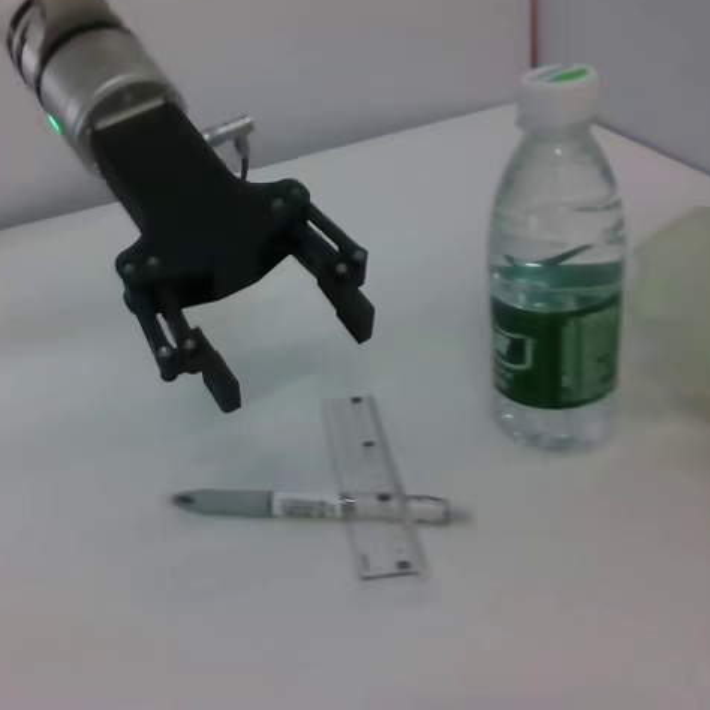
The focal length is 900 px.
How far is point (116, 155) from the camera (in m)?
0.395
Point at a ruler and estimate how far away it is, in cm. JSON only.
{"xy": [385, 545], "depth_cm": 40.8}
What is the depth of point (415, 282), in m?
0.619
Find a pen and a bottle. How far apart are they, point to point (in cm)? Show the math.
Pen: at (249, 504), depth ≈ 43.7 cm
Bottle: at (559, 244), depth ≈ 38.8 cm
Difference in the image plane ≈ 17.9 cm
Depth difference = 43.7 - 38.8 = 4.9 cm
Straight-line distance = √(difference in the image plane² + depth difference²) = √(17.9² + 4.9²) = 18.6 cm
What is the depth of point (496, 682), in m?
0.339
